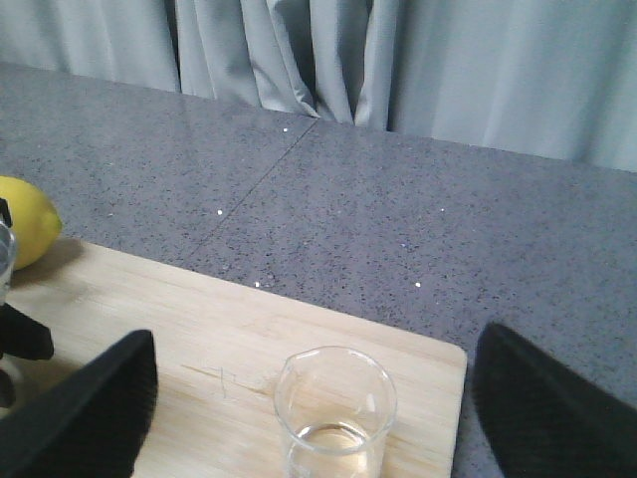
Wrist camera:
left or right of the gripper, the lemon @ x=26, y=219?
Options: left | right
left
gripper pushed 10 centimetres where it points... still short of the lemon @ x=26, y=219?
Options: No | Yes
Yes
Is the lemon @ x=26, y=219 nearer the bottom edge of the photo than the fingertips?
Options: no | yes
no
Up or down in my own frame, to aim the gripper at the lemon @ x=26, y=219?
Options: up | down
down
